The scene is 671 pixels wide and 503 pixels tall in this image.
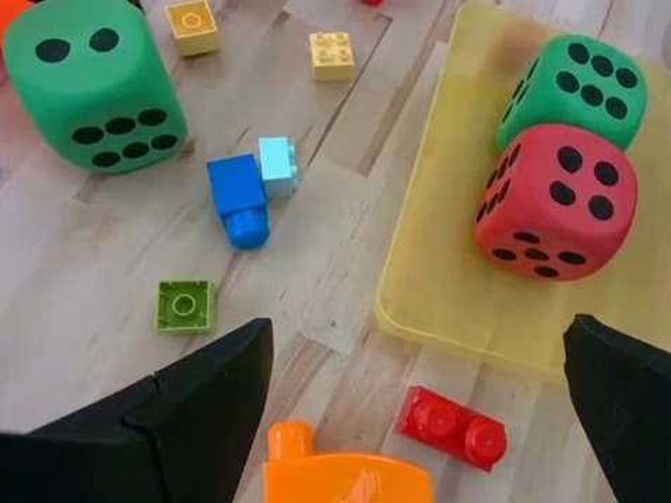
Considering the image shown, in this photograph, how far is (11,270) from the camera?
12.24 inches

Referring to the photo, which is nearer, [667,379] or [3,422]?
[667,379]

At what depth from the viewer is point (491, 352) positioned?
0.311m

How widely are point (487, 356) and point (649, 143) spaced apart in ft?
0.684

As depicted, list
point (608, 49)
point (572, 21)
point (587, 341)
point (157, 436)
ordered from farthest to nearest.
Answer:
point (572, 21) > point (608, 49) > point (587, 341) > point (157, 436)

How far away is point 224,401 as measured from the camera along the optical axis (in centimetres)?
8.2

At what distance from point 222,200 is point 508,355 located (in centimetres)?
22.5

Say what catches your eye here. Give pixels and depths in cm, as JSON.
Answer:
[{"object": "small red brick", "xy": [453, 422], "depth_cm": 26.4}, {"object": "blue brick", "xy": [238, 197], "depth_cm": 30.4}, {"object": "lime square brick", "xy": [185, 306], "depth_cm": 29.4}]

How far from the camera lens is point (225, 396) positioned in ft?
0.270

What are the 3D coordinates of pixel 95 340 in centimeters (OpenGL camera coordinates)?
(-15.2, -5.7, -30.1)

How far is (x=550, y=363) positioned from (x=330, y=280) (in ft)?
0.561

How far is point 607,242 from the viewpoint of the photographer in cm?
25.9

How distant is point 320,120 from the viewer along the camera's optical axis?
1.192 feet

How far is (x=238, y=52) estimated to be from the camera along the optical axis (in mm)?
376

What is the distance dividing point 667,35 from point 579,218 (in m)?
0.319

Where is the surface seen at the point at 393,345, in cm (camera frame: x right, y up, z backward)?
(4.1, -6.6, -31.3)

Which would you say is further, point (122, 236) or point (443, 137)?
point (443, 137)

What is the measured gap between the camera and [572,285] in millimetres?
335
